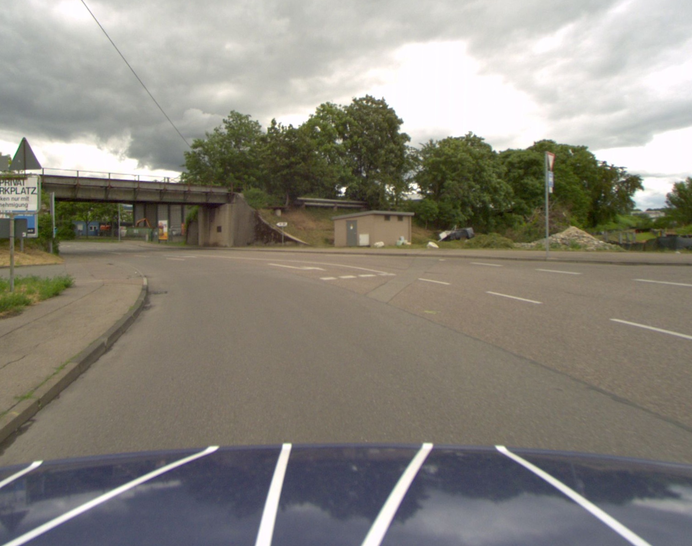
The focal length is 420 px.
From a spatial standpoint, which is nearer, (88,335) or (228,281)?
(88,335)

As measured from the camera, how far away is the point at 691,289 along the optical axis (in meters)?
10.3

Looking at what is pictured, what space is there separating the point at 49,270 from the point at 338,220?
24.6 m

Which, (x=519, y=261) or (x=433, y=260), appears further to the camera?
(x=433, y=260)

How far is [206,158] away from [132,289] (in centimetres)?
4041

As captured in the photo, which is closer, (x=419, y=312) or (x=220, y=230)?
(x=419, y=312)

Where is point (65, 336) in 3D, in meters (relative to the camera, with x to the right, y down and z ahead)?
(-4.48, 1.02, 6.17)

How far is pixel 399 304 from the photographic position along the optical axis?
9.17m

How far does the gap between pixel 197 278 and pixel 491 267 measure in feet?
35.7

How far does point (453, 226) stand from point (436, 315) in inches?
2013

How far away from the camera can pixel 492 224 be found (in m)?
65.9

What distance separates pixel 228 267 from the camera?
63.2ft

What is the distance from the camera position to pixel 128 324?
7.33 meters

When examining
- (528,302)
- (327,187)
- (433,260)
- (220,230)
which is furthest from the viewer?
(327,187)

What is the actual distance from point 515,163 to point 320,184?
1786 inches

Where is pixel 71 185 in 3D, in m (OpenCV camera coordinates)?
(-21.45, -6.77, 29.38)

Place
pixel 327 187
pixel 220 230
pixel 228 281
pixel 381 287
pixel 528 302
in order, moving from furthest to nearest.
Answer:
pixel 327 187 > pixel 220 230 > pixel 228 281 > pixel 381 287 > pixel 528 302

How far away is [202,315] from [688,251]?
2115 centimetres

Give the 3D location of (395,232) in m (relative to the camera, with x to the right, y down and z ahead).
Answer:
(4.21, -3.70, 38.24)

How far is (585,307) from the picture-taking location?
861 cm

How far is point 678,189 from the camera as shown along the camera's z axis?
51.3 metres

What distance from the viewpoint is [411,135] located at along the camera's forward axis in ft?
174

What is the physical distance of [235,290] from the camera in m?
12.0
